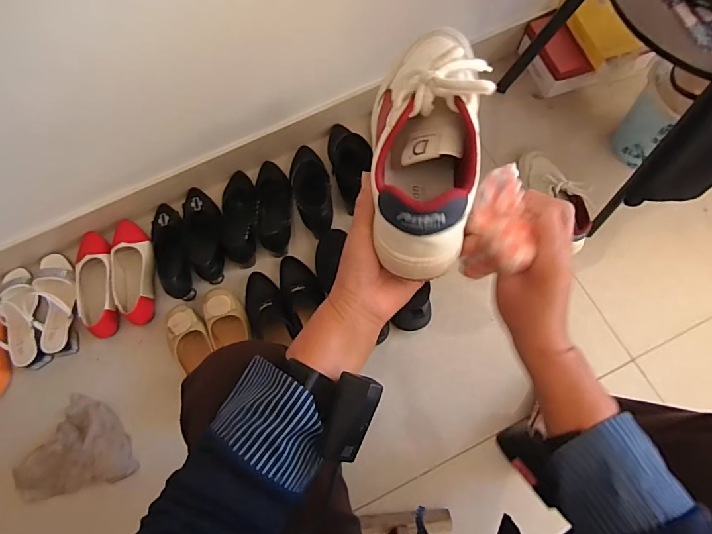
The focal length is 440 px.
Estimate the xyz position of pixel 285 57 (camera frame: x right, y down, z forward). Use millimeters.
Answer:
(-155, -459, 956)

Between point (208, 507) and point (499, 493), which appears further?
point (499, 493)

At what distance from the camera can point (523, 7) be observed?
1.031 m

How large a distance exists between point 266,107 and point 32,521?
3.205 feet

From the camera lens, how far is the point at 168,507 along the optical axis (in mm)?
333

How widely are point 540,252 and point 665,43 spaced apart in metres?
0.529

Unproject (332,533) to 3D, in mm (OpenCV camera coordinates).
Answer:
(-24, 261, 431)

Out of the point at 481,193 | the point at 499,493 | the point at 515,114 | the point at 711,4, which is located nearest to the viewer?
the point at 481,193

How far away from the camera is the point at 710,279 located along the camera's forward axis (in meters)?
0.975

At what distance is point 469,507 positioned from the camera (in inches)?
31.58

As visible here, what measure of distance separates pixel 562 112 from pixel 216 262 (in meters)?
0.918

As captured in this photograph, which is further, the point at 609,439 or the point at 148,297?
the point at 148,297

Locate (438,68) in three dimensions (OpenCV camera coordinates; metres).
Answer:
(0.063, -0.154, 0.343)

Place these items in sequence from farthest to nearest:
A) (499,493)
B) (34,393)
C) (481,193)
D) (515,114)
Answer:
(515,114) > (34,393) > (499,493) > (481,193)

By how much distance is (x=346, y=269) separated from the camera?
15.61 inches

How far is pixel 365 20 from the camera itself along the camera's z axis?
956 mm

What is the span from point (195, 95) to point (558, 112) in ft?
2.856

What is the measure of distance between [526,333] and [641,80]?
0.924 meters

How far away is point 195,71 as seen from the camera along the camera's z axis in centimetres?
87.0

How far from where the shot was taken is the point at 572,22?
3.286 feet

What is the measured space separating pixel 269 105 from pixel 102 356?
665 mm

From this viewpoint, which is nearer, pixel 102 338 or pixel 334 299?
pixel 334 299

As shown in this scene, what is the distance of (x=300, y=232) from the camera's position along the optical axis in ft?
3.416
